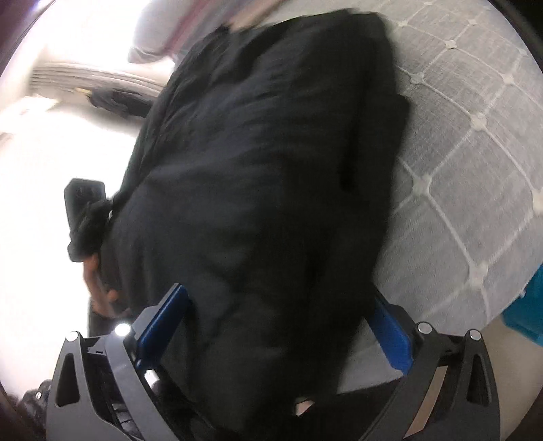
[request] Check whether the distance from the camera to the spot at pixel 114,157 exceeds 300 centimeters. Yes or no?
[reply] No
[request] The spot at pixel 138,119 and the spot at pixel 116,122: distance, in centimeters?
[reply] 26.5 centimeters
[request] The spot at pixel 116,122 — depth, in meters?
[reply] 1.533 meters
